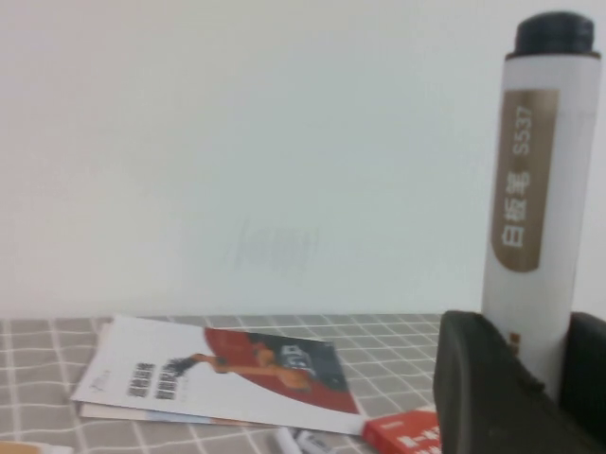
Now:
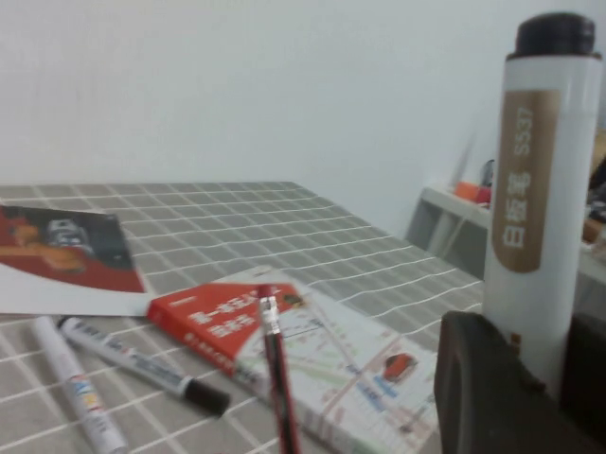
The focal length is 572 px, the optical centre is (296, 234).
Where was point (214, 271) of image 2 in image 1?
[417, 399]
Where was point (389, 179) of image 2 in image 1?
[598, 311]
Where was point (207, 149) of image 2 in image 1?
[408, 284]
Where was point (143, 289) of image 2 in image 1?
[357, 411]
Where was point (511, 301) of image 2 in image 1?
moved
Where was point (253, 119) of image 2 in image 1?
[450, 256]
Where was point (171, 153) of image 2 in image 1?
[377, 288]
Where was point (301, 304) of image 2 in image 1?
hidden
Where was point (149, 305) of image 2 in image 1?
[363, 426]
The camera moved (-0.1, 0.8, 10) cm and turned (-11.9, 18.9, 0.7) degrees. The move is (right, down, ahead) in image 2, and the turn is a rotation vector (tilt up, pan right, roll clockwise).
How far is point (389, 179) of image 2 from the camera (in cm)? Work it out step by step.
Match in image 1: (598, 311)
Lens distortion: small
With the camera's turn undone = (598, 311) rotated by (11.9, -18.9, -0.7) degrees = (385, 187)
Disparity in y = 187 - 179 = 8 px, too small to triangulate
Depth by eye ~ 121.9 cm
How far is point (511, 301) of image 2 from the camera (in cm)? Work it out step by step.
Match in image 1: it moved, so can't triangulate
Depth by eye ~ 10.1 cm
